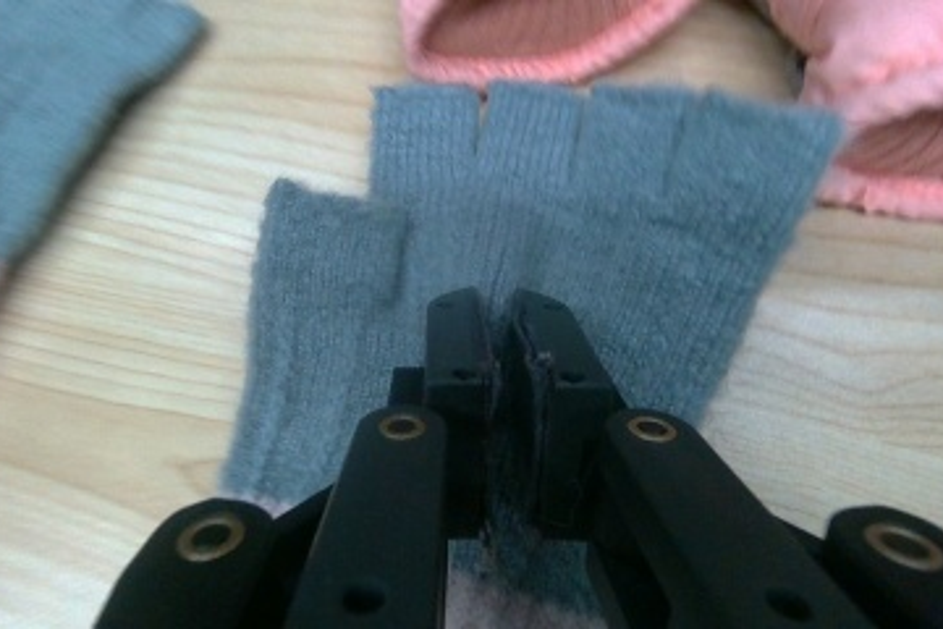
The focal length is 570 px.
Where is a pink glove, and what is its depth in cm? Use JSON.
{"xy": [472, 40], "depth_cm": 15.0}
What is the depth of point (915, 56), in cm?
10.4
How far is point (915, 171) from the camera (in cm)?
13.2
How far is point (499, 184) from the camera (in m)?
0.106
